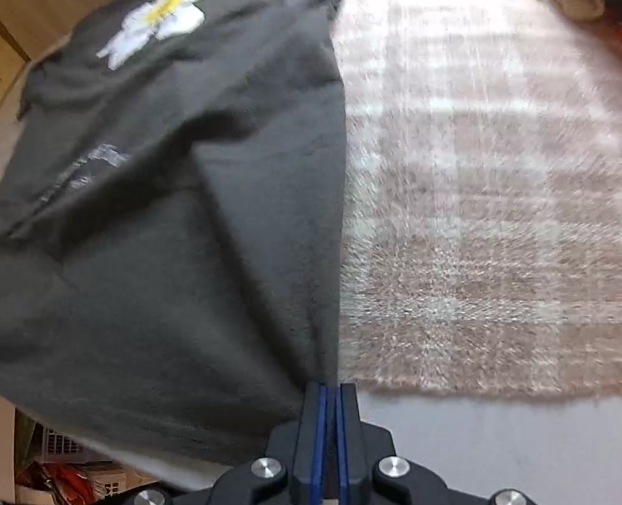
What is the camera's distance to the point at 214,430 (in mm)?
136

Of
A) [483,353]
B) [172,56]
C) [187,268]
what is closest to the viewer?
[483,353]

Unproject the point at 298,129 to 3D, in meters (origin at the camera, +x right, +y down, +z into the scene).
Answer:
(-0.007, -0.063, 0.187)

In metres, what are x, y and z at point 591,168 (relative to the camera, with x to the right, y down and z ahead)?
(0.122, -0.041, 0.131)

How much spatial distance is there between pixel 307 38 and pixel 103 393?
0.235 metres

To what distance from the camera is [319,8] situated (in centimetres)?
23.7

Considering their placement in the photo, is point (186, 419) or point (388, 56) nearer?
point (186, 419)

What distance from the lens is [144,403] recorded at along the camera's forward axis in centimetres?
14.9

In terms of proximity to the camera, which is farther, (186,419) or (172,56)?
(172,56)

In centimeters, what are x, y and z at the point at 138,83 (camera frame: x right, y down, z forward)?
(-13.7, -13.8, 25.9)

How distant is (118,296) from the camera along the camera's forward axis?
6.93 inches

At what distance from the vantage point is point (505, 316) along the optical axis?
124 mm

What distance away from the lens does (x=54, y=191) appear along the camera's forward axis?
23.6 cm

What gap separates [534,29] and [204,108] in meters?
0.206

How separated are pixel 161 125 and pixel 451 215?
178 millimetres

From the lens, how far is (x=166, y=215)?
193mm

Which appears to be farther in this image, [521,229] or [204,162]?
[204,162]

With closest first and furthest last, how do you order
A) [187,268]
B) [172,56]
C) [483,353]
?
[483,353], [187,268], [172,56]

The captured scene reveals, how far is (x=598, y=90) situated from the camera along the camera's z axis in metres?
0.145

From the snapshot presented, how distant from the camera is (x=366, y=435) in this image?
91mm

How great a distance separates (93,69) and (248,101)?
25.1 centimetres

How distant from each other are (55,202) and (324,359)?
0.740 feet

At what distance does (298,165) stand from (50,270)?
17.5 cm
